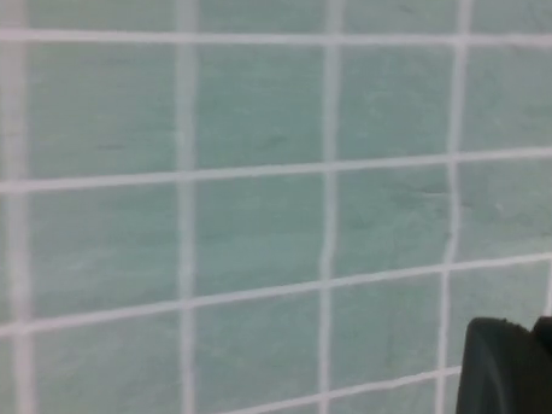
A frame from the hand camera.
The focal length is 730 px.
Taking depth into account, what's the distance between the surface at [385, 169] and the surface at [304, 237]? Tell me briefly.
Estimated: 37 mm.

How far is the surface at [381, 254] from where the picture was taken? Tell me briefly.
Depth: 253 mm.

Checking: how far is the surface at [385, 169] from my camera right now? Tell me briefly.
Close to 249 mm.

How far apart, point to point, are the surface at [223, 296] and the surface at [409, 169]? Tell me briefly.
78 mm

